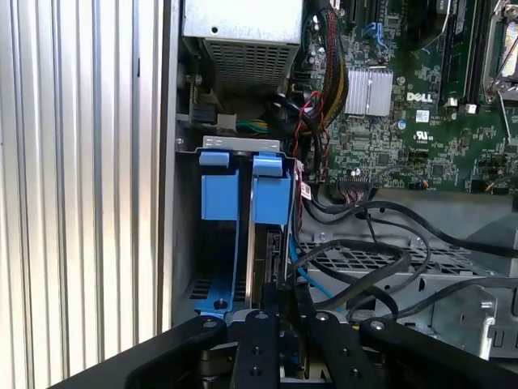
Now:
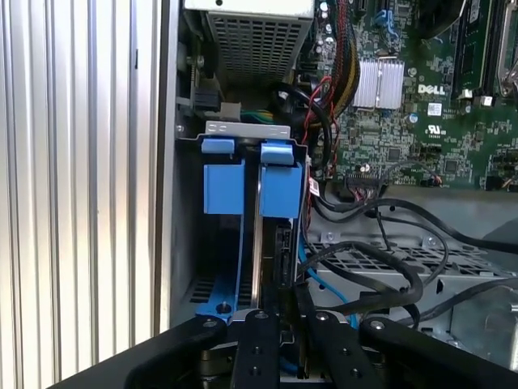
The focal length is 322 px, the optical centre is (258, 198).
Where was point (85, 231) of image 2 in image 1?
[91, 231]
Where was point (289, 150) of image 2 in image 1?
[278, 162]
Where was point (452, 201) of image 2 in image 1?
[439, 203]
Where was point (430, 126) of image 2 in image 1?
[418, 132]
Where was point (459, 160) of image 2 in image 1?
[445, 165]
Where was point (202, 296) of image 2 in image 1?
[201, 293]
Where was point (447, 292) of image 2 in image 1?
[428, 290]
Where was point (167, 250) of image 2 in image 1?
[168, 252]
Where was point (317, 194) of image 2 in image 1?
[309, 197]
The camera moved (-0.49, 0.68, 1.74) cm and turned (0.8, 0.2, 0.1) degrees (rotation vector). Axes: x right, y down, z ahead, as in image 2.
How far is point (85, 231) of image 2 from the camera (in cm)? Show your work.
Match in image 1: (91, 231)
Lens distortion: small
Corrected for the turn = (91, 231) rotated by (-0.8, -0.2, -0.1) degrees = (89, 236)
Parallax in y = 236 - 231 = 5 px, too small to triangulate
Estimated depth ≈ 32.3 cm
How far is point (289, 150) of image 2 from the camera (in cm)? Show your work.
Match in image 1: (278, 162)
Lens distortion: small
Corrected for the turn = (278, 162) rotated by (-0.8, -0.2, -0.1) degrees = (277, 167)
Parallax in y = 167 - 150 = 17 px
Pixels from centre = 167 - 198 = -31 px
Depth = (focal length · move down - pixels from centre · move ahead) / parallax = (322 · 0.68 - (-31) · 1.74) / 17 = (218.96 - (-53.94)) / 17 = 272.9 / 17 = 16.1 cm
